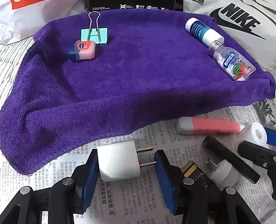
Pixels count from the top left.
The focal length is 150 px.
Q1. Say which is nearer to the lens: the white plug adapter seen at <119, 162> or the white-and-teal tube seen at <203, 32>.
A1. The white plug adapter

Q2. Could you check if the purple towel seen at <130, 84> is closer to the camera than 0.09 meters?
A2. No

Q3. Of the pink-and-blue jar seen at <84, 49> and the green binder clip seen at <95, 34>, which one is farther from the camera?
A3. The green binder clip

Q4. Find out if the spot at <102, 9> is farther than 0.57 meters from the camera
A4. No

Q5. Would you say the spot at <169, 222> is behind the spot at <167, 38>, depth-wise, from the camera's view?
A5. No

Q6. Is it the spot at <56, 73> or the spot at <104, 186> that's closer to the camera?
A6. The spot at <104, 186>

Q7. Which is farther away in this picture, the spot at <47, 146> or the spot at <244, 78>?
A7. The spot at <244, 78>

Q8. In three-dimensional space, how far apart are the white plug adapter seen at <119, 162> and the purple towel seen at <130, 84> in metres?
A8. 0.092 meters

